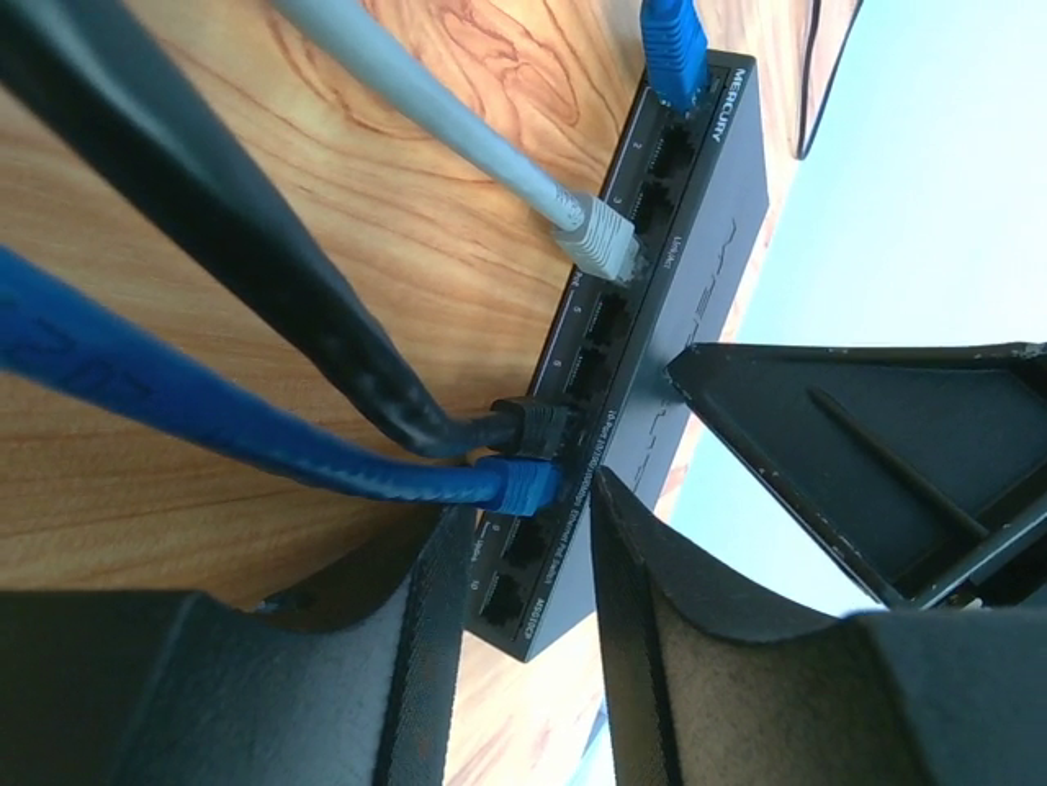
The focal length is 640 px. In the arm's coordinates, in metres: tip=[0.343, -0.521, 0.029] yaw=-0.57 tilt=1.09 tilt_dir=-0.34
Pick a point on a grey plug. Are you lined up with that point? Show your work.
Grey plug: pixel (597, 246)
Going straight down, the gripper lands at: (529, 485)
Offset right in the image: about 0.026 m
Offset up in the image: about 0.050 m
Image right, in the arm's axes = (cos(yaw), sin(yaw)) = (cos(-0.57), sin(-0.57)) = (0.842, -0.540)
Image up, in the arm's axes = (-sin(yaw), cos(yaw)) = (0.540, 0.842)
Move = offset right * image right + offset up * image up = 0.026 * (0.842, -0.540) + 0.050 * (0.540, 0.842) = (0.049, 0.028) m
Goal = tip + move = (0.343, -0.521) + (0.049, 0.028) = (0.392, -0.493) m
Length of the move = sqrt(0.049^2 + 0.028^2) = 0.056 m
Lined up (within 0.02 m)? 0.056 >= 0.02, so no
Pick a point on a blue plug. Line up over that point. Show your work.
Blue plug: pixel (521, 483)
Going straight down, the gripper lands at: (529, 485)
Offset right in the image: about -0.009 m
Offset up in the image: about 0.010 m
Image right, in the arm's axes = (cos(yaw), sin(yaw)) = (cos(-0.57), sin(-0.57)) = (0.842, -0.540)
Image up, in the arm's axes = (-sin(yaw), cos(yaw)) = (0.540, 0.842)
Move = offset right * image right + offset up * image up = -0.009 * (0.842, -0.540) + 0.010 * (0.540, 0.842) = (-0.002, 0.013) m
Goal = tip + move = (0.343, -0.521) + (-0.002, 0.013) = (0.341, -0.508) m
Length of the move = sqrt((-0.002)^2 + 0.013^2) = 0.013 m
Lined up before moving (within 0.02 m)? 0.013 < 0.02, so yes
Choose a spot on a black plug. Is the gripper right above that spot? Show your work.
Black plug: pixel (524, 424)
Going straight down, the gripper lands at: (529, 485)
Offset right in the image: about -0.005 m
Offset up in the image: about 0.023 m
Image right, in the arm's axes = (cos(yaw), sin(yaw)) = (cos(-0.57), sin(-0.57)) = (0.842, -0.540)
Image up, in the arm's axes = (-sin(yaw), cos(yaw)) = (0.540, 0.842)
Move = offset right * image right + offset up * image up = -0.005 * (0.842, -0.540) + 0.023 * (0.540, 0.842) = (0.008, 0.022) m
Goal = tip + move = (0.343, -0.521) + (0.008, 0.022) = (0.351, -0.499) m
Length of the move = sqrt(0.008^2 + 0.022^2) = 0.023 m
Lined up (within 0.02 m)? 0.023 >= 0.02, so no
